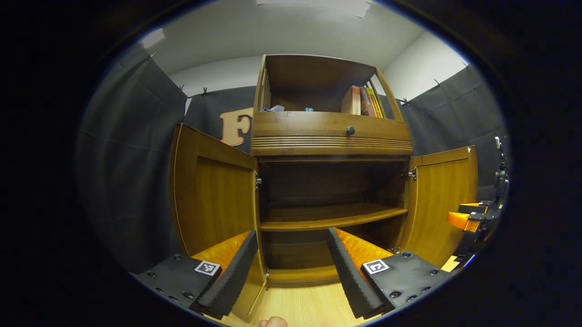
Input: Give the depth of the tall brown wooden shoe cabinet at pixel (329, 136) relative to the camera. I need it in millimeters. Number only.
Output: 410
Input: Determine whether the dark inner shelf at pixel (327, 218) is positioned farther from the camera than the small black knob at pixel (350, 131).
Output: Yep.
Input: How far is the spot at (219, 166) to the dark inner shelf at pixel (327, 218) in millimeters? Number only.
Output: 417
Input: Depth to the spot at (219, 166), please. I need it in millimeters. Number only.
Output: 216
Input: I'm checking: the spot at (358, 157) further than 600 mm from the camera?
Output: Nope.
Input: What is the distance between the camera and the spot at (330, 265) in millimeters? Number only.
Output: 526
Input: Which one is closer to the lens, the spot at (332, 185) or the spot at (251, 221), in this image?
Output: spot at (251, 221)
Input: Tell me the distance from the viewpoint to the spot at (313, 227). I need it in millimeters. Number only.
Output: 398
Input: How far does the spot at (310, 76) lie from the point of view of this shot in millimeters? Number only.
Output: 700
